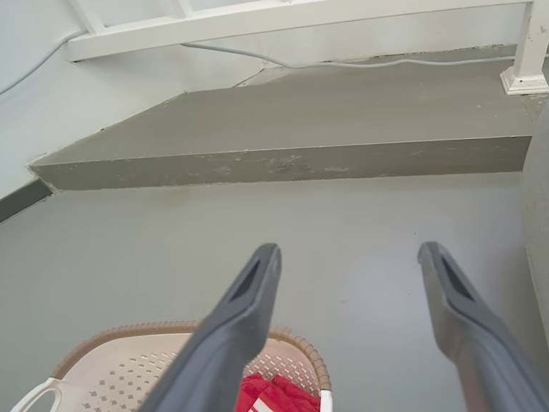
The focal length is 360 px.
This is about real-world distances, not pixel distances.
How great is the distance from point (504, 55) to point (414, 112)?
27.0 centimetres

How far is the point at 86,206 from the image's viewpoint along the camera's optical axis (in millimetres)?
824

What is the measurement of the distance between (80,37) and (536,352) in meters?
0.93

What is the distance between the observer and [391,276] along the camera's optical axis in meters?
0.48

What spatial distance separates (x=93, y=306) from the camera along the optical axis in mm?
615

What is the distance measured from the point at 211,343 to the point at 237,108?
75.8 centimetres

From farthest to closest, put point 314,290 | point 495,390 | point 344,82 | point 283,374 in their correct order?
1. point 344,82
2. point 314,290
3. point 283,374
4. point 495,390

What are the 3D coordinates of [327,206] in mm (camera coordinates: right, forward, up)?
(93, 613, 0)

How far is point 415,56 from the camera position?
76.4 cm

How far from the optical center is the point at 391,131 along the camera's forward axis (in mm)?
590

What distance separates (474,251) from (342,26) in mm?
596

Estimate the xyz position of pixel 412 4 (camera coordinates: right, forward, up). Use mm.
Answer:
(215, 530, 315)

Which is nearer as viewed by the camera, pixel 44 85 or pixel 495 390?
pixel 495 390

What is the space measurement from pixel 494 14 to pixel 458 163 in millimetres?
388

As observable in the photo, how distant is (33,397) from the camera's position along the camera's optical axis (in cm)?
35.2

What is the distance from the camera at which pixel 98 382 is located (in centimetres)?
39.3

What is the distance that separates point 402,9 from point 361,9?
65 mm

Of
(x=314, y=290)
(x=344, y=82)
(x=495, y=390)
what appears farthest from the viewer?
(x=344, y=82)

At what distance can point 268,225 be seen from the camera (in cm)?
62.3

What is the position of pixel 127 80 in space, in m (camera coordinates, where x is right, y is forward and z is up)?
(-0.317, 0.850, 0.276)

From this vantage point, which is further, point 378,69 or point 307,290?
point 378,69

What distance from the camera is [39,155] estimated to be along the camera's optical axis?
85.1 cm

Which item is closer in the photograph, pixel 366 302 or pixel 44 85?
pixel 366 302
